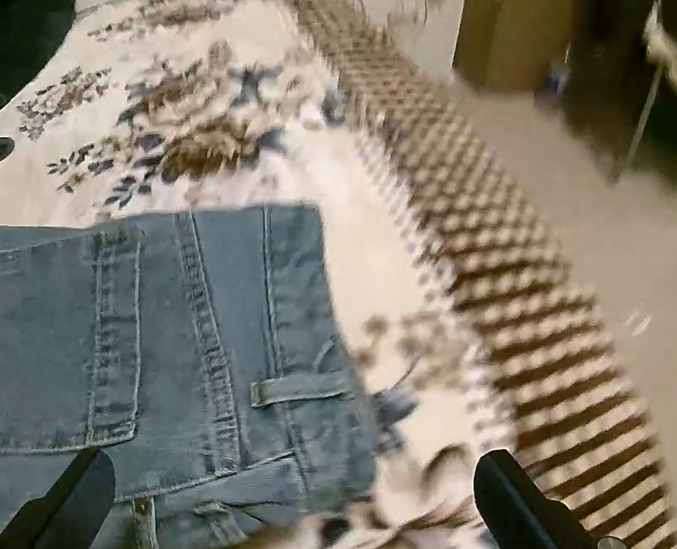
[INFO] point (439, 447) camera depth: 39.7 cm.
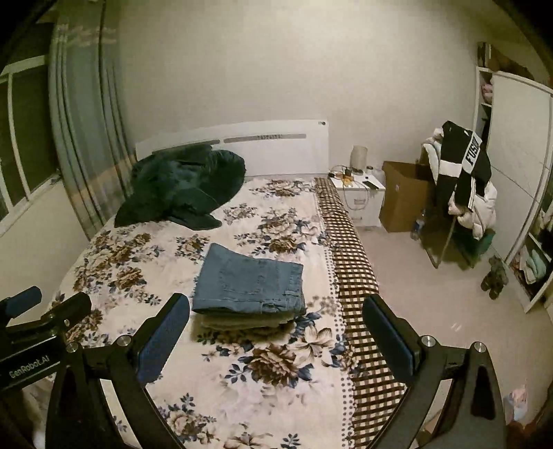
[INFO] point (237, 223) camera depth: 135.6 cm.
